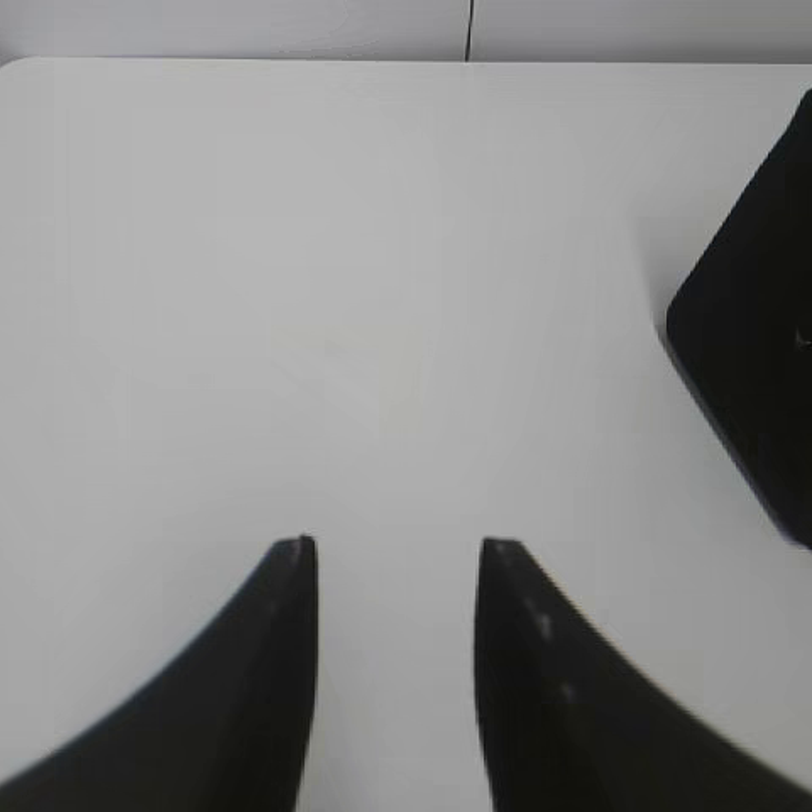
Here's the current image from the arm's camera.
left or right from the jaws to the black bag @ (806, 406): right
